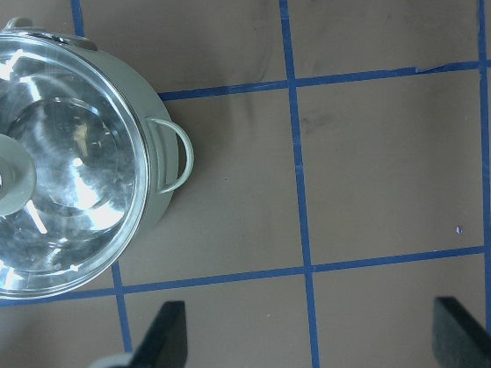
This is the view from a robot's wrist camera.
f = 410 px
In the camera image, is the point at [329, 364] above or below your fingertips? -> below
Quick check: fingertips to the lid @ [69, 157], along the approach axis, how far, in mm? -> 299 mm
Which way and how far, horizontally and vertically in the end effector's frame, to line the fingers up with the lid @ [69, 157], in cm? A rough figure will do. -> 24 cm left, then 3 cm up
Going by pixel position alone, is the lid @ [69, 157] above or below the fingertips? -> above
